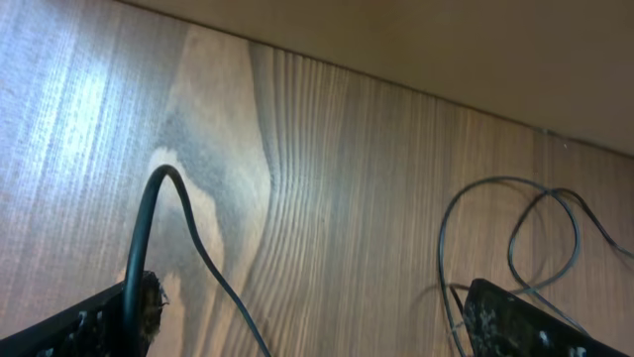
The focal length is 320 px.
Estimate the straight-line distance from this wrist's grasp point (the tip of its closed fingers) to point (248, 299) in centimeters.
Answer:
18.2

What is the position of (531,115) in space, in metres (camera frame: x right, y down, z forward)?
(0.221, -0.066, 0.329)

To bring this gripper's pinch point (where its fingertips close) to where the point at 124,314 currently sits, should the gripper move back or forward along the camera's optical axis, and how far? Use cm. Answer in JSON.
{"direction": "back", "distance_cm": 1.7}

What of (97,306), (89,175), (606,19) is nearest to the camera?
(97,306)

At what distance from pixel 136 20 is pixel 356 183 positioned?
237mm

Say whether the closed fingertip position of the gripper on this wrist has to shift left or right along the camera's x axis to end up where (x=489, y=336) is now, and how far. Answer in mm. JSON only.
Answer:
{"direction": "right", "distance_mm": 47}

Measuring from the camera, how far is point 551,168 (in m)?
0.356

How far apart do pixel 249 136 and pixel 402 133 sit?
0.148m

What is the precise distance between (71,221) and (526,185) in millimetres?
422

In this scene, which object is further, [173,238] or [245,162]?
[245,162]

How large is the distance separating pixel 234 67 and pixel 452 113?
222 millimetres

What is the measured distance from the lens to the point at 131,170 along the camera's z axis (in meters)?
0.252

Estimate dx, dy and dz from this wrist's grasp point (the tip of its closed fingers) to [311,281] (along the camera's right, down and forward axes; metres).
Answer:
(-0.004, 0.052, 0.177)

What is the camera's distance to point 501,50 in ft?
0.807

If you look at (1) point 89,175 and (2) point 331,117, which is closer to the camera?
(1) point 89,175

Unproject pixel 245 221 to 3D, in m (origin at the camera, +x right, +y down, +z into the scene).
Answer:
(-0.060, 0.035, 0.266)

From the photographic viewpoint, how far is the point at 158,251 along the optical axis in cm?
24.7

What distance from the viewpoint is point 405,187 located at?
30.8 centimetres

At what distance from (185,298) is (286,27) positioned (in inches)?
9.15

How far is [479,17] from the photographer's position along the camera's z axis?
8.68 inches

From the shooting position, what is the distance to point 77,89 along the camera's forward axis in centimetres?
25.1

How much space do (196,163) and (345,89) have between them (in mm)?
152

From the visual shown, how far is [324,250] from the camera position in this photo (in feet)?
0.915

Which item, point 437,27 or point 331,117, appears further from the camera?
point 331,117

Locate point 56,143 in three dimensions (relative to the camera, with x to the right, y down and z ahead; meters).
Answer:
(-0.198, -0.028, 0.242)

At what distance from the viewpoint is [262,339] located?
0.837 feet

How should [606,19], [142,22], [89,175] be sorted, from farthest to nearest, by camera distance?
[142,22], [89,175], [606,19]
